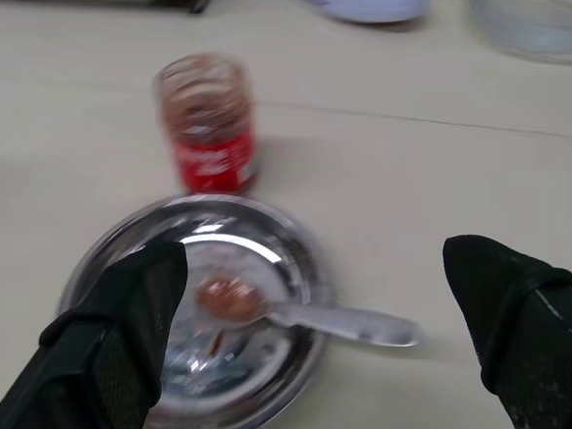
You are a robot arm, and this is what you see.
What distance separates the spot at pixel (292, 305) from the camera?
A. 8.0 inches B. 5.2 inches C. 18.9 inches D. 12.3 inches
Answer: A
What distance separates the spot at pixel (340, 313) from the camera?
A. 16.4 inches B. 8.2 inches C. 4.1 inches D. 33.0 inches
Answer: B
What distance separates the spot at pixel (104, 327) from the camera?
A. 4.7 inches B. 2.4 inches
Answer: B
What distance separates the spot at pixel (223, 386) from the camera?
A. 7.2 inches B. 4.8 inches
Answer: A
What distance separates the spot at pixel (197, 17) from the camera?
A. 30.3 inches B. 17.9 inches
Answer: B
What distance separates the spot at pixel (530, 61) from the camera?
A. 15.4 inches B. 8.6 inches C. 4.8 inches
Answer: A
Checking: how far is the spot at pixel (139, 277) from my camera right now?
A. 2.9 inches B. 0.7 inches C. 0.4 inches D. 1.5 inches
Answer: A
